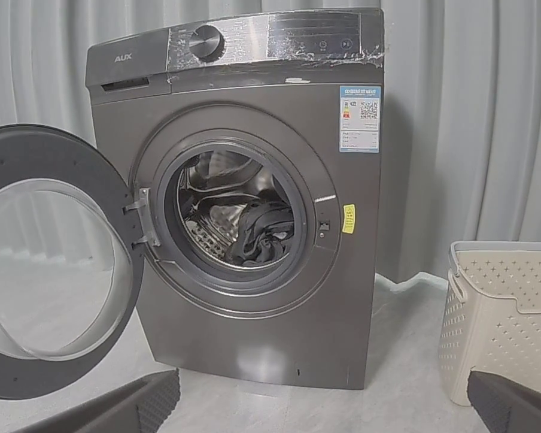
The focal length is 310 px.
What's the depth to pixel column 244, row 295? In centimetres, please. 67.5 centimetres from the camera.
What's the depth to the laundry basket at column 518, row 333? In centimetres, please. 49.1 centimetres from the camera.
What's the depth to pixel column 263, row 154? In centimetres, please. 55.6 centimetres from the camera.
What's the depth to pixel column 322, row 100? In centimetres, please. 48.9 centimetres from the camera.
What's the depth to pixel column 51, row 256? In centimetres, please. 153.2 centimetres from the camera.
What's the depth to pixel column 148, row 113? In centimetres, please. 57.9 centimetres from the camera.
